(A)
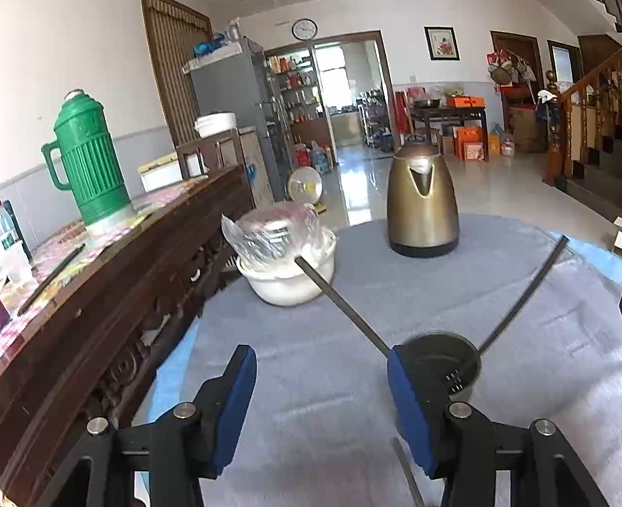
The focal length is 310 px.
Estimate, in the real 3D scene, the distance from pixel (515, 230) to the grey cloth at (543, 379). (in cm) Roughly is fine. Approximately 43 cm
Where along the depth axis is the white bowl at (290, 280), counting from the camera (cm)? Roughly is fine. Approximately 49 cm
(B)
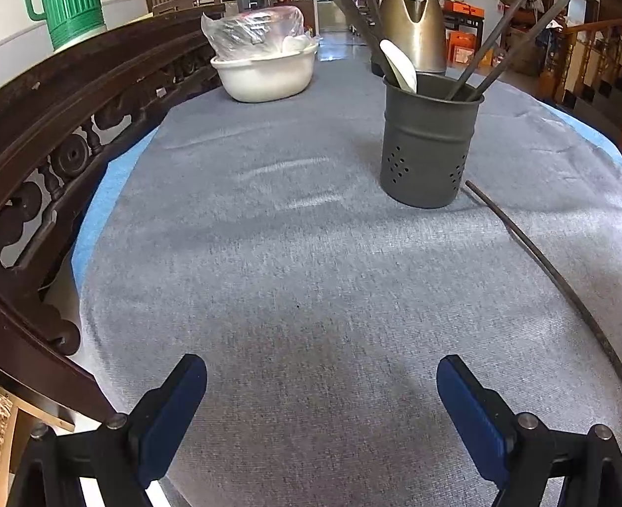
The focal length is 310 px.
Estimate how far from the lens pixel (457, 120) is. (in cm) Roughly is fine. Approximately 19 cm
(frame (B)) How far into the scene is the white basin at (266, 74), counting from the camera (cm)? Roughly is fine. Approximately 41 cm
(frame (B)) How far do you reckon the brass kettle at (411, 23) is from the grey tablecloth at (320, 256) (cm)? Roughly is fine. Approximately 50 cm
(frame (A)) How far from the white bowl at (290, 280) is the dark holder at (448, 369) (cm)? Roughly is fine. Approximately 29 cm
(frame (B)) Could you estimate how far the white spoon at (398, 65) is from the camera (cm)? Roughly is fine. Approximately 17 cm
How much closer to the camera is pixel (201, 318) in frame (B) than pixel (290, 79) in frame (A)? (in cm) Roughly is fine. 388 cm
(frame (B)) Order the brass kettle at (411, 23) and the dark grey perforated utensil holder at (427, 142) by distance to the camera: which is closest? The dark grey perforated utensil holder
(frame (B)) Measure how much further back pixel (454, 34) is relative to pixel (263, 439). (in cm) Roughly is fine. Approximately 274 cm
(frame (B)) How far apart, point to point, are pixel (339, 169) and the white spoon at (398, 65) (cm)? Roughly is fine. Approximately 13 cm
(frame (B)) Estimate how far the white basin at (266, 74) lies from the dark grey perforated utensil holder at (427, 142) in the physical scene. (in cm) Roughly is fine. Approximately 32 cm
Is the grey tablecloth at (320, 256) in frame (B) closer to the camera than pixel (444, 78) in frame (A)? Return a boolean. True
